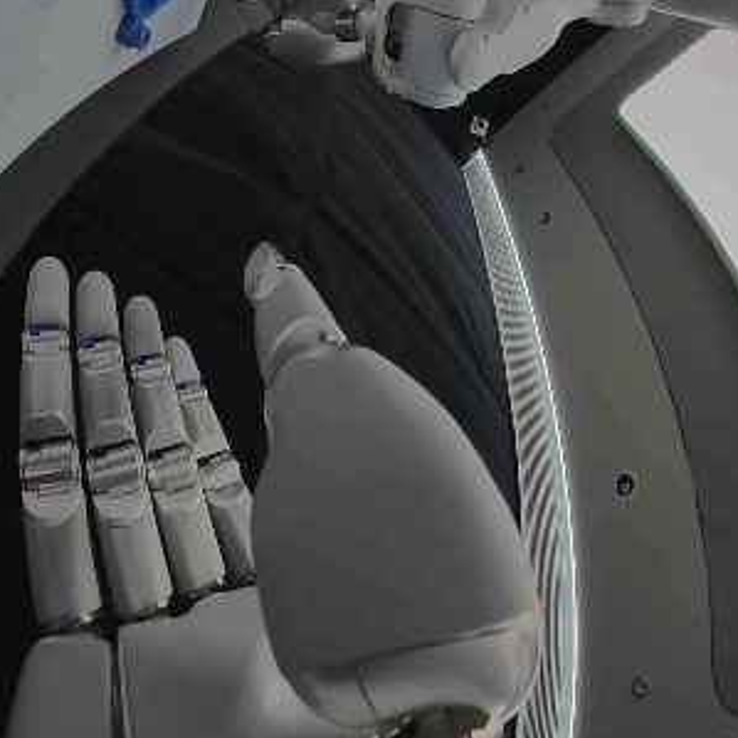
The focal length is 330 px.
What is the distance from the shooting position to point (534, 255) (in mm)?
1951

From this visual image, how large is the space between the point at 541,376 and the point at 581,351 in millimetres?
219

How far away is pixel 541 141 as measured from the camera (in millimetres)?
2259

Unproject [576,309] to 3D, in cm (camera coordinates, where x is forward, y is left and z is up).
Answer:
(159.3, -108.1, 24.6)

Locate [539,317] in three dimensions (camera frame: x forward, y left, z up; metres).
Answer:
(1.761, -0.946, 0.229)

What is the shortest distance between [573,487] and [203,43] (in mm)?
1622

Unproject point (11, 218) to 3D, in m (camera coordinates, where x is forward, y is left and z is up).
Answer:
(0.136, 0.245, 0.094)

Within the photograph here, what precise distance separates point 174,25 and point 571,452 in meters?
1.65

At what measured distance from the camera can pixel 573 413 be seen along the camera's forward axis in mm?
1412

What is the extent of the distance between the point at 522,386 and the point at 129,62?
1.76 m

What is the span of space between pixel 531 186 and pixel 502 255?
538 millimetres

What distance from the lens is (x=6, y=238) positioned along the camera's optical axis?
138 millimetres

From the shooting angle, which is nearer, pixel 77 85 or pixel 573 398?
pixel 77 85

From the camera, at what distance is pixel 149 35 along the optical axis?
0.532 ft

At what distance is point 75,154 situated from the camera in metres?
0.19

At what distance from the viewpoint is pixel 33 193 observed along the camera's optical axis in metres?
0.15

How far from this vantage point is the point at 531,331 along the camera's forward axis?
1740 millimetres

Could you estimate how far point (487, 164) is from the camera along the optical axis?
2.76 m

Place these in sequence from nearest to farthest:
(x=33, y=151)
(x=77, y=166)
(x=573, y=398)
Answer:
(x=33, y=151), (x=77, y=166), (x=573, y=398)

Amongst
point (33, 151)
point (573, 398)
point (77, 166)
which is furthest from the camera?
point (573, 398)

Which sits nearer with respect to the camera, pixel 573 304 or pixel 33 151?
pixel 33 151

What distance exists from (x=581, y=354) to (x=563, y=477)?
485 mm
